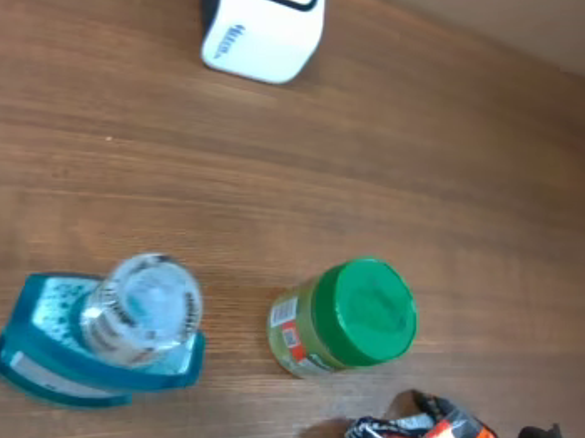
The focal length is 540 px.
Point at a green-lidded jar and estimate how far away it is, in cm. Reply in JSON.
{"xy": [345, 316], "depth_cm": 31.9}
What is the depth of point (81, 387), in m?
0.251
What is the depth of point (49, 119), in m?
0.361
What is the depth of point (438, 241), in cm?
50.7
